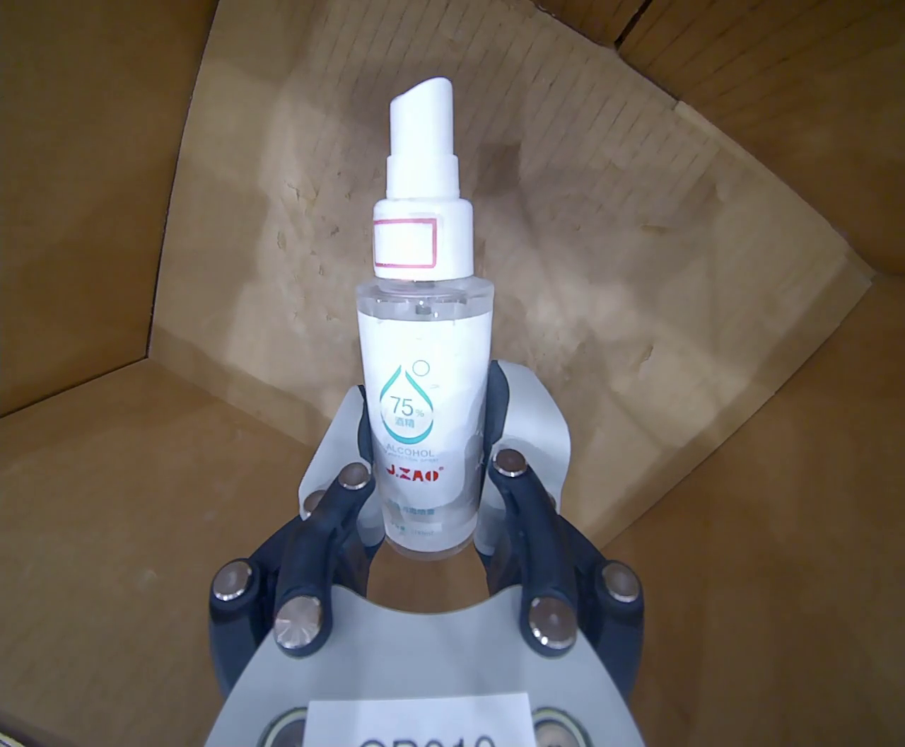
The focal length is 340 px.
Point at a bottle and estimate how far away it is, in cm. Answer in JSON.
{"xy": [425, 312], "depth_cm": 8.4}
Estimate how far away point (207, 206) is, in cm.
14.9
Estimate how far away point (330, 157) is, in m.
0.136
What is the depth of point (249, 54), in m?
0.123
